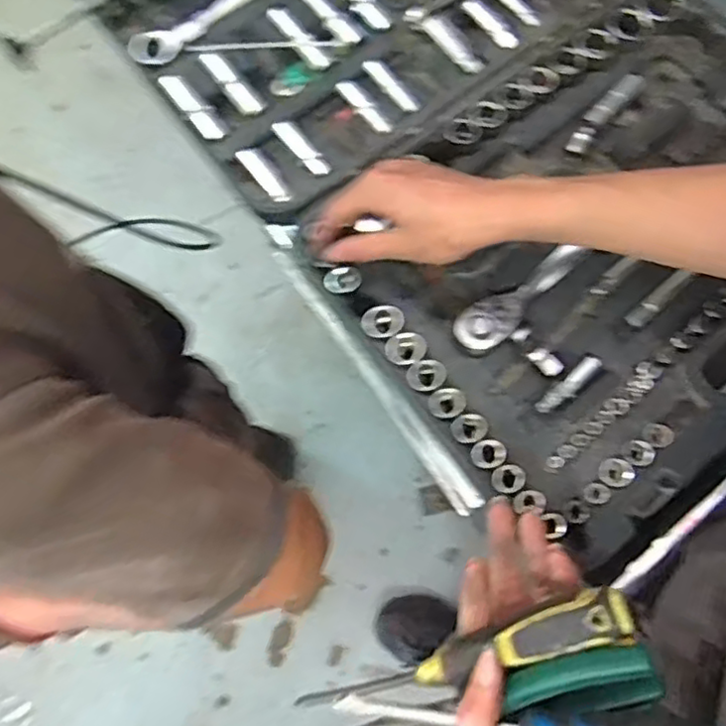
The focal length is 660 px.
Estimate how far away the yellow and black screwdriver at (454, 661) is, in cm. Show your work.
Edge pixels: (296, 703), (651, 667)
Real size parallel to the image plane ≈ 20.3 cm
Size in pixels = √((651 − 296)² + (703 − 667)²) = 357 px
Distance from the camera = focal length × real size / size in pixels = 660 × 20.3 / 357 = 37.5 cm
